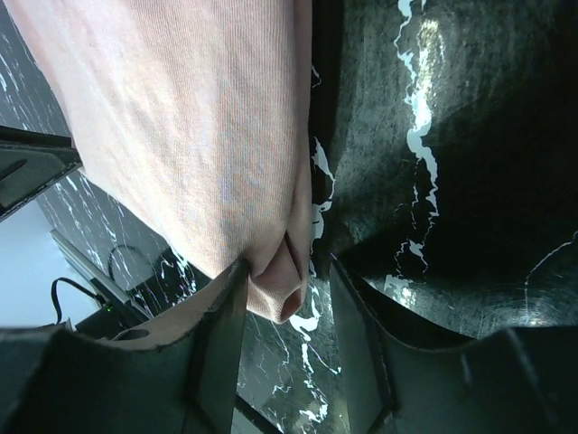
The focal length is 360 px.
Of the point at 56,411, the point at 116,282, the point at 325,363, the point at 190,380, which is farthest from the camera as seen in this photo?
the point at 116,282

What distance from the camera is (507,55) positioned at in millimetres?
77

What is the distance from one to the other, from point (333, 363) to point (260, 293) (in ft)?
0.24

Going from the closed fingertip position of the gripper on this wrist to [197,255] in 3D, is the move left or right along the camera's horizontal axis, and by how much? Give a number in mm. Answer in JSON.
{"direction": "left", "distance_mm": 40}

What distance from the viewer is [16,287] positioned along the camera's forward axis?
0.73 m

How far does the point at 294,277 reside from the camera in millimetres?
150

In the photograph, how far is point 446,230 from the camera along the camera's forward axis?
0.353 feet

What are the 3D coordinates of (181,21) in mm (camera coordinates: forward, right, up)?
(104, -33, 59)

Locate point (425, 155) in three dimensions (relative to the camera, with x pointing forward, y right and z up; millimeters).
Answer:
(101, 38, 19)

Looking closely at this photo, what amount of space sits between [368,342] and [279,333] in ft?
0.49

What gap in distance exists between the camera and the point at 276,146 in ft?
0.37

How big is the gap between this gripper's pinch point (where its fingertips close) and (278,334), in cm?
9.2

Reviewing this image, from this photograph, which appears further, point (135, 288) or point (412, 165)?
point (135, 288)

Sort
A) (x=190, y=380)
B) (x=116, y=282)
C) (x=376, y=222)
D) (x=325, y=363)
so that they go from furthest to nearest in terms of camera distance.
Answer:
(x=116, y=282)
(x=325, y=363)
(x=376, y=222)
(x=190, y=380)

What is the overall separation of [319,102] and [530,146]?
0.06 m

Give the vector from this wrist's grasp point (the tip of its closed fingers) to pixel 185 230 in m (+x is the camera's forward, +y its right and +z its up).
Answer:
(0.004, -0.044, 0.015)

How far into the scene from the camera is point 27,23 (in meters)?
0.20

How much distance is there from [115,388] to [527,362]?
0.05 m

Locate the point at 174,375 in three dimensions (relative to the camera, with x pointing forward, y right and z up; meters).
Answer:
(0.060, -0.020, -0.027)

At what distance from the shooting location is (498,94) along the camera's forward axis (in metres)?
0.08

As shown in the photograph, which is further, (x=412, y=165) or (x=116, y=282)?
(x=116, y=282)

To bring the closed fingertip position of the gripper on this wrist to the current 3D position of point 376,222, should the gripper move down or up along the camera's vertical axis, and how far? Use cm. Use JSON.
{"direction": "up", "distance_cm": 1.9}

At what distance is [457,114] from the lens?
0.294ft

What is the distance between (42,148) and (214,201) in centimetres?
20.2

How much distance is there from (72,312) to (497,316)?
93.9 centimetres

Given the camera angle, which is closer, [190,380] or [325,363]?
[190,380]

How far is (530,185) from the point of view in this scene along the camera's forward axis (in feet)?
0.28
